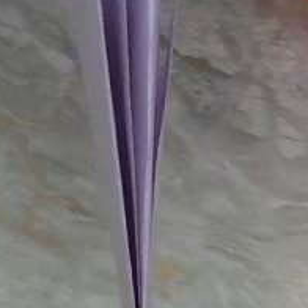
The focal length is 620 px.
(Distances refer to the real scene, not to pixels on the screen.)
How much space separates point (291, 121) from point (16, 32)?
0.110 metres

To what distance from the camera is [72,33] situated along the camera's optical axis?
23.2cm

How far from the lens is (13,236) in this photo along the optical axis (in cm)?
21.3

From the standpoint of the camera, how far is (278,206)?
9.07 inches

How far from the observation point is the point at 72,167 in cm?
22.1

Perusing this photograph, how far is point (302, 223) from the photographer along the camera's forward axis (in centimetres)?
23.0

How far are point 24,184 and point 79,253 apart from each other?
0.031 m

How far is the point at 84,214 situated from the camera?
0.218 meters

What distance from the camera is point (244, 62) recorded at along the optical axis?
24.1cm

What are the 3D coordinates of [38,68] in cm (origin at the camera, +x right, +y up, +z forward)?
(-4.3, 3.2, 22.7)

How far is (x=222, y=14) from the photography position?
24.4cm

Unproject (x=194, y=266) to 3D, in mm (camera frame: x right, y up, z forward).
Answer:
(14, -40, 220)

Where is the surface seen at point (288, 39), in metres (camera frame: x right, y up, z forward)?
(0.053, 0.045, 0.247)

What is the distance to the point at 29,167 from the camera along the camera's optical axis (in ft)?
0.718
